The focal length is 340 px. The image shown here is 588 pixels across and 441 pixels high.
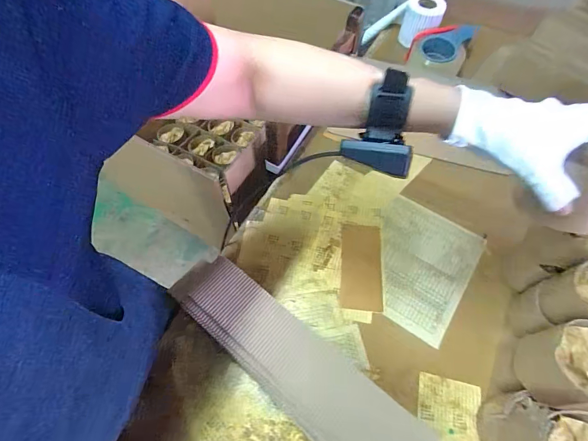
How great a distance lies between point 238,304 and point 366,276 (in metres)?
0.207

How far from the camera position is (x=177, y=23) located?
9.76 inches

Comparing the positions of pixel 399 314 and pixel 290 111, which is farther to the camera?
pixel 399 314

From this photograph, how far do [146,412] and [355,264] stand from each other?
0.353 meters

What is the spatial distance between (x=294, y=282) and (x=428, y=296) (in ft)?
0.675

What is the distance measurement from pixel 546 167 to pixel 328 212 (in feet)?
1.096

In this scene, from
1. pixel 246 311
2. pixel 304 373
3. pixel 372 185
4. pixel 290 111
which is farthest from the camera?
pixel 372 185

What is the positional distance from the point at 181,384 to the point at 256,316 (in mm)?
138

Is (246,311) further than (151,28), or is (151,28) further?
(246,311)

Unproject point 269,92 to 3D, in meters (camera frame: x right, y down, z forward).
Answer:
(-0.023, -0.121, 0.324)

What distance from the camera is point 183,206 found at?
838mm

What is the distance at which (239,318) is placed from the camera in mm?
443

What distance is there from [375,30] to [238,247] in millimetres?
677

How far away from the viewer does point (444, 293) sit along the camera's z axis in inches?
20.59

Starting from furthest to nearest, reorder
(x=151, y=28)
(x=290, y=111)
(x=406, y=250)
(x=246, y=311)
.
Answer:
1. (x=406, y=250)
2. (x=246, y=311)
3. (x=290, y=111)
4. (x=151, y=28)

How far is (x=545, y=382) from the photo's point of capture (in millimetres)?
365

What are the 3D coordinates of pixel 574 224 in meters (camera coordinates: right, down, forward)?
(0.264, 0.004, 0.322)

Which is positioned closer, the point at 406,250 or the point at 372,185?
the point at 406,250

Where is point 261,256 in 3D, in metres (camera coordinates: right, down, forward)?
(-0.052, 0.057, 0.552)

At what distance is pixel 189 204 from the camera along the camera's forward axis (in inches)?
32.07

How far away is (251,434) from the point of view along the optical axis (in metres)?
0.426

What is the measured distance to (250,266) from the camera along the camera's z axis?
0.544 meters

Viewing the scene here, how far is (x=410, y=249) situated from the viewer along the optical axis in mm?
562
